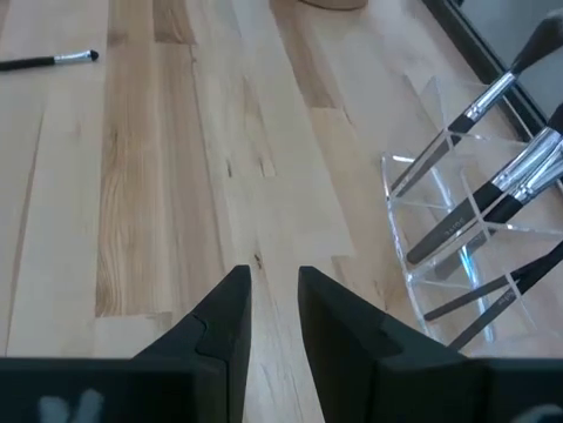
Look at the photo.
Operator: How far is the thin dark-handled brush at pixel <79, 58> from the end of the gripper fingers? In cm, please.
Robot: That's about 30.3 cm.
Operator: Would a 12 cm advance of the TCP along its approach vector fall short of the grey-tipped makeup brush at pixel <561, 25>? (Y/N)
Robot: Y
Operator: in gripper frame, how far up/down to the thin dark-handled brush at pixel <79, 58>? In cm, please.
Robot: The gripper should go 6.6 cm up.
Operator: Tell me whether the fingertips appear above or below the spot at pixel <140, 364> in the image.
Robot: The fingertips appear above the spot at pixel <140, 364> in the image.
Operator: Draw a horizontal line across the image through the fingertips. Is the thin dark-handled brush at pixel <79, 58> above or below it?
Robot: In the image, the thin dark-handled brush at pixel <79, 58> is above the fingertips.
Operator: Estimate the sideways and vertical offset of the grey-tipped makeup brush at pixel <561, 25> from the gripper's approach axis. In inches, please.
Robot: It's 7.4 in right and 3.2 in up.
